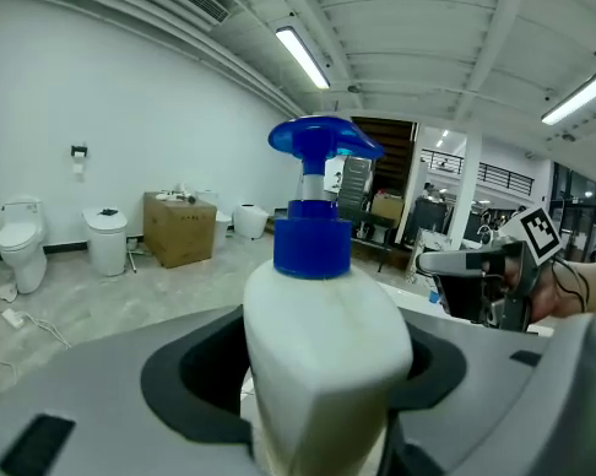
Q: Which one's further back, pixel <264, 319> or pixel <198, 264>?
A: pixel <198, 264>
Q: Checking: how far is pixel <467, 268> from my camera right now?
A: 0.5ft
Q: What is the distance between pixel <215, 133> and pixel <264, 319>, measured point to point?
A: 10.3ft
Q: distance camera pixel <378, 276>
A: 8.8ft
